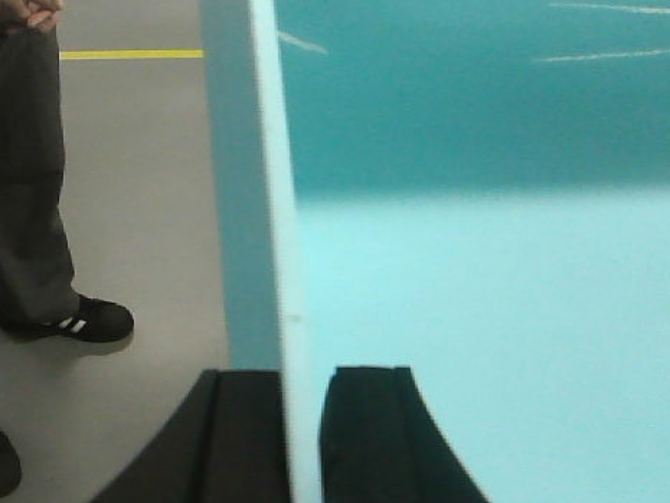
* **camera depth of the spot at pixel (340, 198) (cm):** 25.2
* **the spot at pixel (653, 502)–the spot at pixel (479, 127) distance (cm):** 13.0
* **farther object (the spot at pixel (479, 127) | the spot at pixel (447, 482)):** spot at pixel (479, 127)
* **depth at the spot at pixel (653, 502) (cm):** 23.1
